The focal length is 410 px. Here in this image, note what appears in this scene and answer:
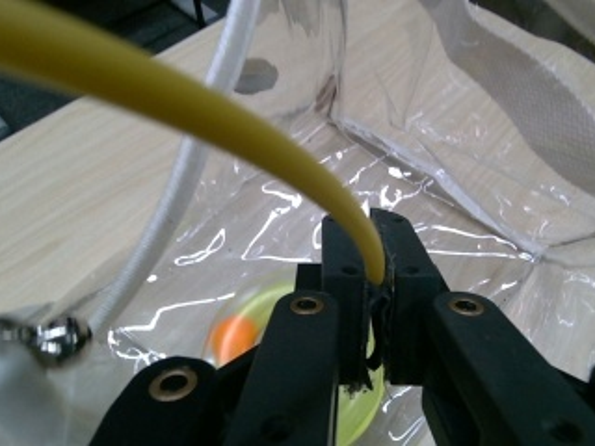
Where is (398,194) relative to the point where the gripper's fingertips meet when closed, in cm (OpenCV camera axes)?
(5.9, -2.9, 18.8)

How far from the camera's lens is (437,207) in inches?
11.56

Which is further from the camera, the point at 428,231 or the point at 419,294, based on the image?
the point at 428,231

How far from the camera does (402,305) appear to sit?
80mm

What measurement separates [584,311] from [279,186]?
227mm

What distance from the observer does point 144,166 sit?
12.74 inches

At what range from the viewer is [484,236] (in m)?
0.280

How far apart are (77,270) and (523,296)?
298mm

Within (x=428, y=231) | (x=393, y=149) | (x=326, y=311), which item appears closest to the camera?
(x=326, y=311)

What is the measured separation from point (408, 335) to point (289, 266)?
194 millimetres

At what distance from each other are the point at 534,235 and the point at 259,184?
8.06 inches

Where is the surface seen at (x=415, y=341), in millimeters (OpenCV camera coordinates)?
(24, 24, 81)

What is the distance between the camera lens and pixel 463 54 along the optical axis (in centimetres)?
16.2

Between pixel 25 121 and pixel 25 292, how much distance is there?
120.6 centimetres

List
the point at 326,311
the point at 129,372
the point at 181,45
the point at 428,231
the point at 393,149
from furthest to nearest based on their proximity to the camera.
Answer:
the point at 181,45, the point at 393,149, the point at 428,231, the point at 129,372, the point at 326,311

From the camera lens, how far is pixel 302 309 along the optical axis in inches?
2.94

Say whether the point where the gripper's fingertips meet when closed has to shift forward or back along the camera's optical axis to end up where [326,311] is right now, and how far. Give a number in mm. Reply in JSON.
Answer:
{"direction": "back", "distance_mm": 41}

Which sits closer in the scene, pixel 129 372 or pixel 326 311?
pixel 326 311

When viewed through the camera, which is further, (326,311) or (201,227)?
(201,227)

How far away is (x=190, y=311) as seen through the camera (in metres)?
0.260

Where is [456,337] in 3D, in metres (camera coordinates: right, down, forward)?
(0.026, 0.019, 0.063)

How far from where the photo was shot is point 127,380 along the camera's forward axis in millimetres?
239

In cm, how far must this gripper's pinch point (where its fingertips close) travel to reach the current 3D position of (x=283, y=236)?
17.5

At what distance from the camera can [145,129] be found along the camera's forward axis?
0.345 metres

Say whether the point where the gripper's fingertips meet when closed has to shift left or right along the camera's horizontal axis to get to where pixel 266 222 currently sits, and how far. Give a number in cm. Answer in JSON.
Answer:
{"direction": "left", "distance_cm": 3.9}

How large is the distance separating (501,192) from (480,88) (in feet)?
0.501

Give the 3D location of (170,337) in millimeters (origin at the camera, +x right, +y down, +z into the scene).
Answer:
(-77, 70, 252)
